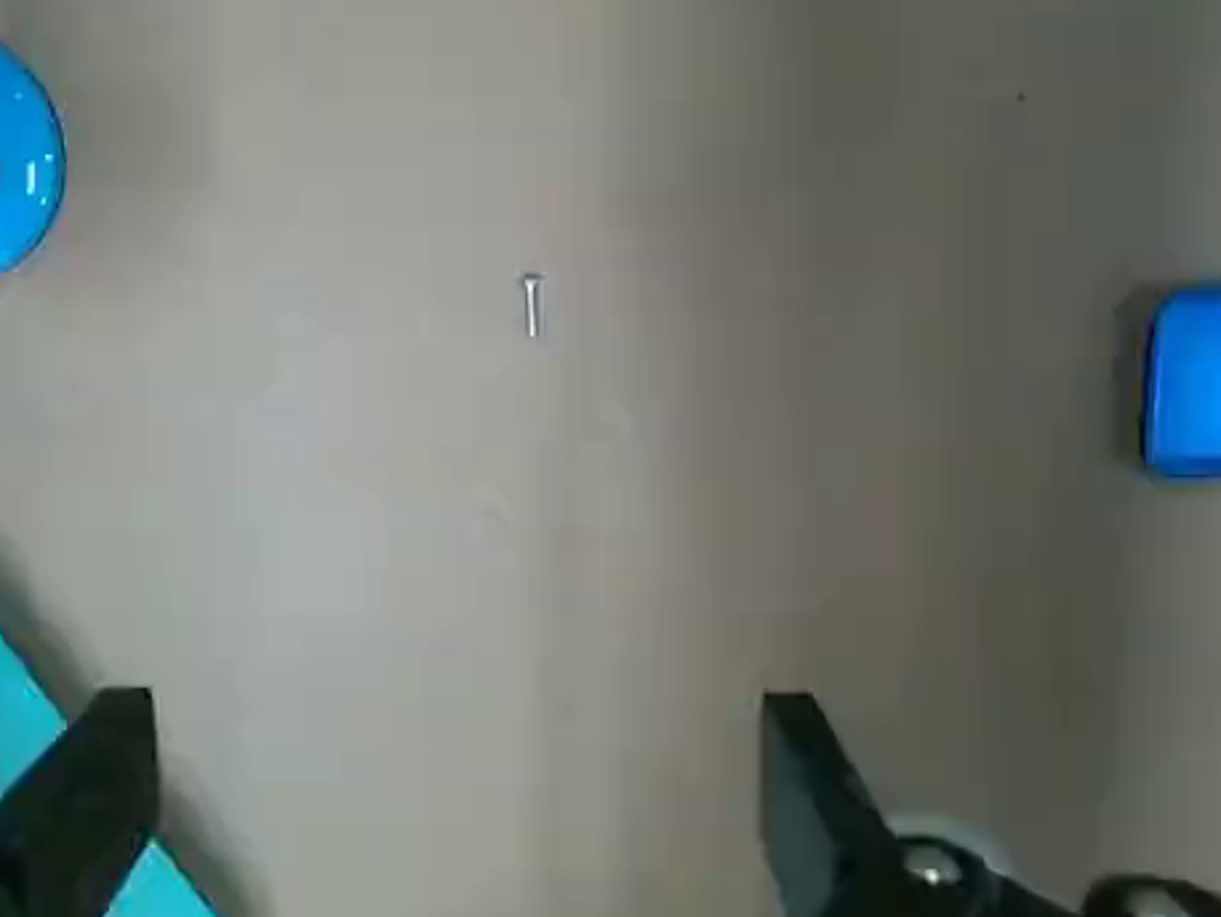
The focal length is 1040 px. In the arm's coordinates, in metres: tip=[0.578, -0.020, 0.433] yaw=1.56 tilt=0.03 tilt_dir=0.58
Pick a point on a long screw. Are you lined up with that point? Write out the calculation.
Long screw: pixel (531, 302)
Where the gripper would land: (505, 346)
Error right in the image ≈ 0.015 m
Error up in the image ≈ 0.025 m
Image right, in the arm's axes = (cos(yaw), sin(yaw)) = (cos(1.56), sin(1.56)) = (0.011, 1.000)
Image up, in the arm's axes = (-sin(yaw), cos(yaw)) = (-1.000, 0.011)
Move = error right × image right + error up × image up = 0.015 × (0.011, 1.000) + 0.025 × (-1.000, 0.011) = (-0.025, 0.015) m
Goal = tip + move = (0.578, -0.020) + (-0.025, 0.015) = (0.553, -0.005) m
Length of the move = √((-0.025)² + 0.015²) = 0.029 m
Lined up (within 0.02 m)? 0.029 ≥ 0.02, so no
